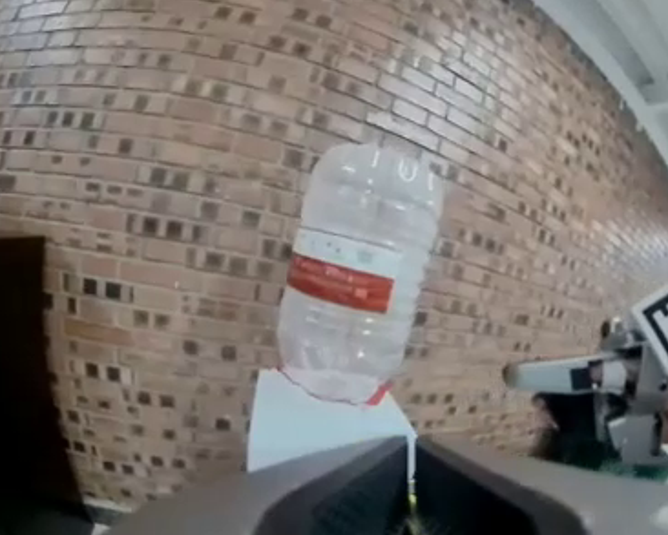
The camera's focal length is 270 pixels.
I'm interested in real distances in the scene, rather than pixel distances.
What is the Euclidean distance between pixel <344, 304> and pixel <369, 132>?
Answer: ~56.2 cm
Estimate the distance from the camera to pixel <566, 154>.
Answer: ~89.1 cm
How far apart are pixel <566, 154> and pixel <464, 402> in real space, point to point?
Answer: ~115.8 cm
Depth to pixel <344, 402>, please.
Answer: ~47.2 cm
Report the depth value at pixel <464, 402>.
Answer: ~91.8 cm
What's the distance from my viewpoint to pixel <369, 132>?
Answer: ~75.0 cm
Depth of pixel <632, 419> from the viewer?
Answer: ~12.0 cm
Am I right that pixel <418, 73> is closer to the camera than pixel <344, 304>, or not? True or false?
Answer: false
